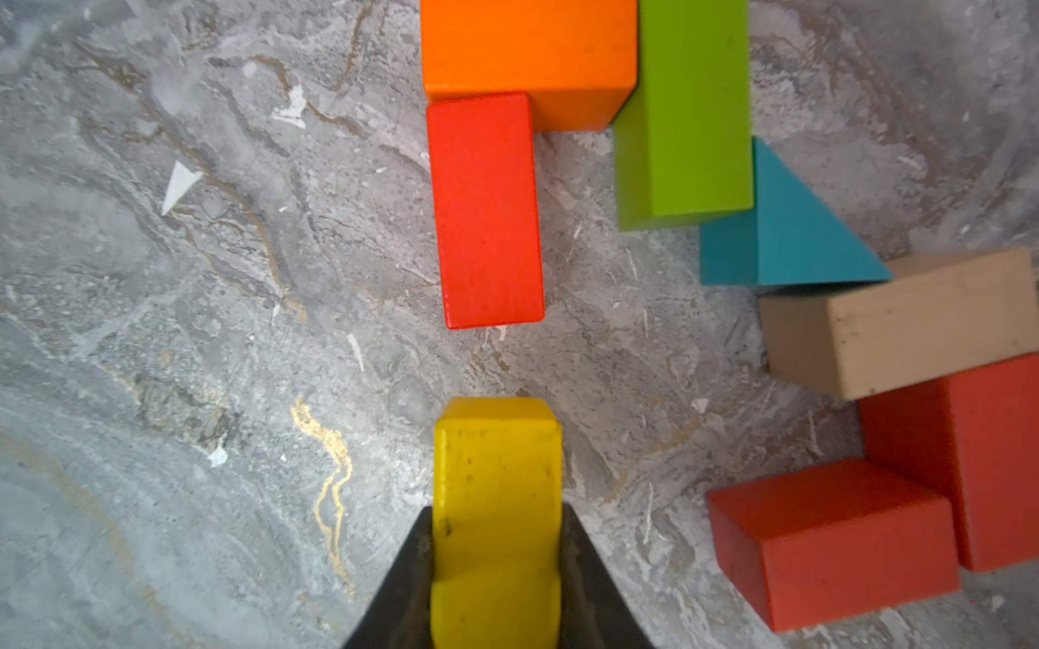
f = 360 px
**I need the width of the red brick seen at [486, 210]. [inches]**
Something like 1.2 in.

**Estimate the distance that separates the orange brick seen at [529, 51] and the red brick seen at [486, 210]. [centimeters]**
Best guess: 4.2 cm.

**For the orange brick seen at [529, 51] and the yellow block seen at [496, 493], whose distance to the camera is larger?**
That would be the orange brick.

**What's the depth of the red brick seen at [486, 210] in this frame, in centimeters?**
The depth is 10.4 cm.

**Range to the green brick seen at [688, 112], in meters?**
Approximately 0.101 m.

